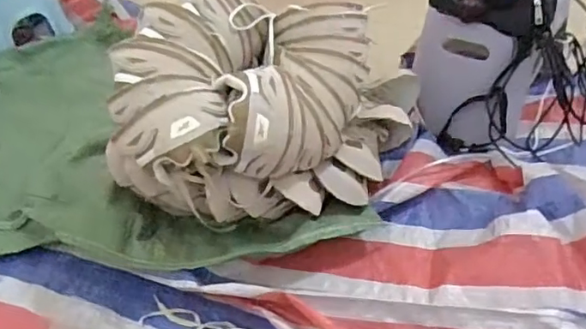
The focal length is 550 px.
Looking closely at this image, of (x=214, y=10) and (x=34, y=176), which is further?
(x=34, y=176)

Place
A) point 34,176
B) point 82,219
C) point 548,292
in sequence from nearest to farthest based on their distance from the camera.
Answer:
point 548,292 < point 82,219 < point 34,176

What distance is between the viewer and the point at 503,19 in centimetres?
91.5

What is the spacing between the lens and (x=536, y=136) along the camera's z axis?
41.32 inches

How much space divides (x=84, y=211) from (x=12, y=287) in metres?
0.17

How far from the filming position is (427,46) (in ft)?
3.42

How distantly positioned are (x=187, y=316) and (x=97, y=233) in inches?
7.45

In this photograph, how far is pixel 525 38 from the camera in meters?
0.91

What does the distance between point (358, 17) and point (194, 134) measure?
35.3 centimetres

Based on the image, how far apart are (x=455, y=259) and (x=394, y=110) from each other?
0.26 metres

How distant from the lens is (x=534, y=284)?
800 millimetres

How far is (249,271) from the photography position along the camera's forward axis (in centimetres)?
84.1

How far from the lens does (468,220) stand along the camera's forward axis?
0.91 metres

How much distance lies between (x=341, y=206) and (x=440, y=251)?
0.17 m

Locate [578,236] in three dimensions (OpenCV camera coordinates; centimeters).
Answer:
(42.7, 10.8, 83.0)

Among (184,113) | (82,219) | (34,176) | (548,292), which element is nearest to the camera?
(184,113)

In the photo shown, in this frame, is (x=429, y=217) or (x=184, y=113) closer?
(x=184, y=113)

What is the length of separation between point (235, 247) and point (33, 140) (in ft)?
1.75

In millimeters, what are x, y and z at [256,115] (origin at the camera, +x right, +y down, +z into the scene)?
(-47, -64, 707)

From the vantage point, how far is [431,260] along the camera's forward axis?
855mm

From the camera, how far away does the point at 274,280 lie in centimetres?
83.7

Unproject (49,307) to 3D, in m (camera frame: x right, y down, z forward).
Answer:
(-0.372, 0.218, 0.827)

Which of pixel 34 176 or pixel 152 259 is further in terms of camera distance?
pixel 34 176
